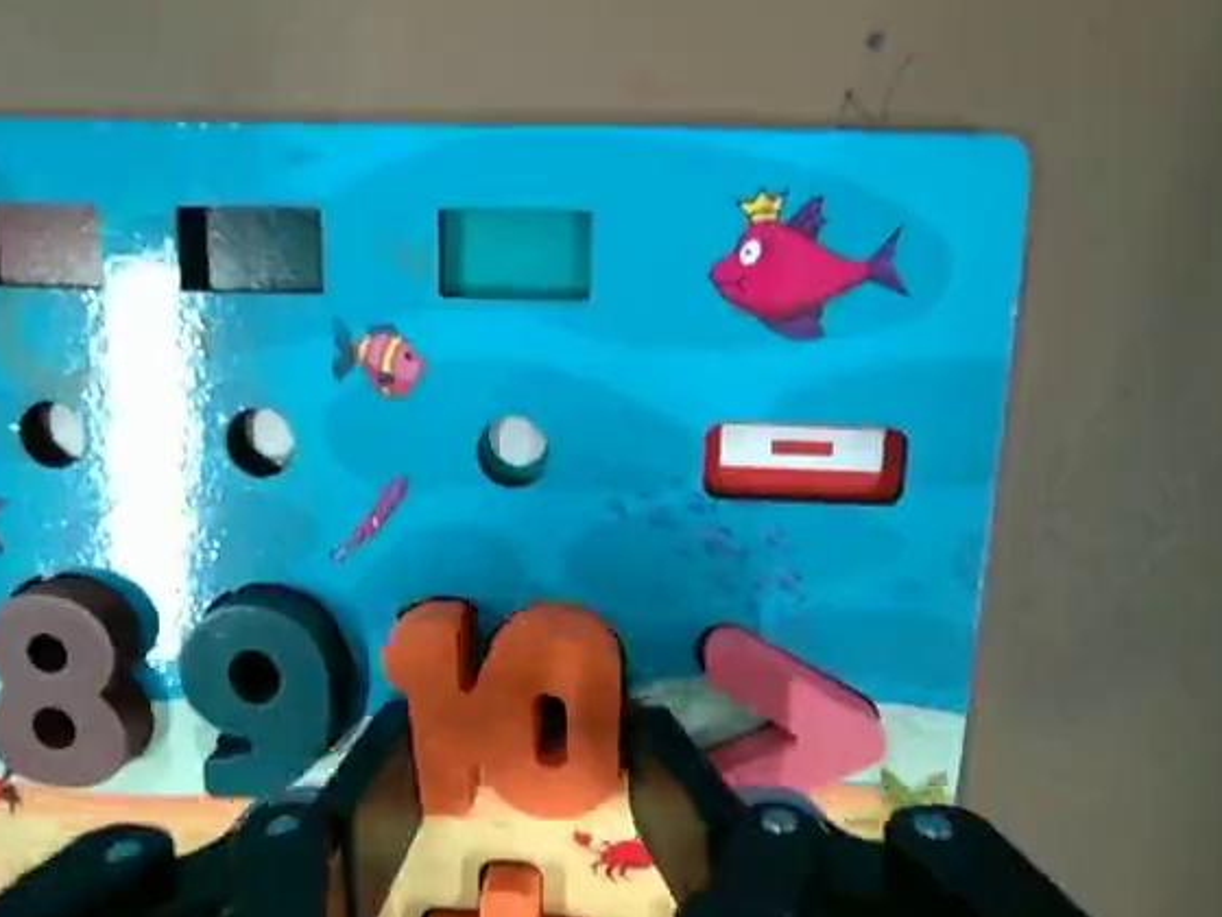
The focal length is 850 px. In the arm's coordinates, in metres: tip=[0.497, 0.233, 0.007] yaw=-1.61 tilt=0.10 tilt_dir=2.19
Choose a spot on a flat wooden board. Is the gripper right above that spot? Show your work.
Flat wooden board: pixel (845, 570)
Where the gripper would land: (539, 736)
Gap right in the picture ≈ 0.054 m
Gap up in the picture ≈ 0.032 m
Picture right, in the arm's axes = (cos(yaw), sin(yaw)) = (cos(-1.61), sin(-1.61)) = (-0.039, -0.999)
Picture up, in the arm's axes = (-sin(yaw), cos(yaw)) = (0.999, -0.039)
Move = gap right · picture right + gap up · picture up = 0.054 · (-0.039, -0.999) + 0.032 · (0.999, -0.039) = (0.030, -0.055) m
New position = tip + move = (0.497, 0.233) + (0.030, -0.055) = (0.527, 0.178) m
Distance to move = √(0.030² + (-0.055)²) = 0.063 m
Lined up (within 0.02 m)? 0.063 ≥ 0.02, so no
